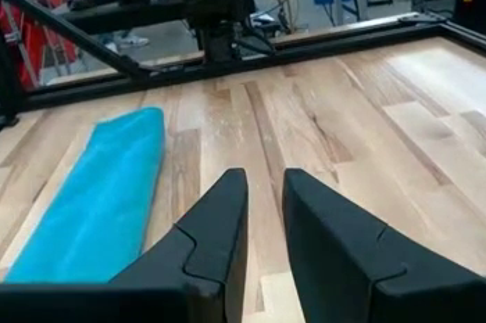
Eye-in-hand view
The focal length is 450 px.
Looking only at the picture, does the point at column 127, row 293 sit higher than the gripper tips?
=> No.
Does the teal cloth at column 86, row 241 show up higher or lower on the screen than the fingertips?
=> The teal cloth at column 86, row 241 is lower in the camera image.
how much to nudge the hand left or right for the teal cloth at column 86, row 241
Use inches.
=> Close to 5.1 in to the left.
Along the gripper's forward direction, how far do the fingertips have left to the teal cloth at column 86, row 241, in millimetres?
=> 220 mm from the fingertips.
